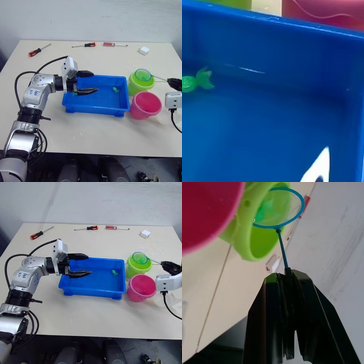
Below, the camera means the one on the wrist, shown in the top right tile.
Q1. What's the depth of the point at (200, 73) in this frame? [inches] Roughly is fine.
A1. The depth of the point at (200, 73) is 12 inches.

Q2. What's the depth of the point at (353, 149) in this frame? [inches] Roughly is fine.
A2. The depth of the point at (353, 149) is 8 inches.

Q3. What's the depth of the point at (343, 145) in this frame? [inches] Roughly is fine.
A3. The depth of the point at (343, 145) is 10 inches.

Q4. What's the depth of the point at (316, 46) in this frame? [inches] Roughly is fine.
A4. The depth of the point at (316, 46) is 11 inches.

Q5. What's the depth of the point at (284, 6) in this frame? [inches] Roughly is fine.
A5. The depth of the point at (284, 6) is 12 inches.

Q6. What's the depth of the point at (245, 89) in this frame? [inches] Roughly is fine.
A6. The depth of the point at (245, 89) is 12 inches.

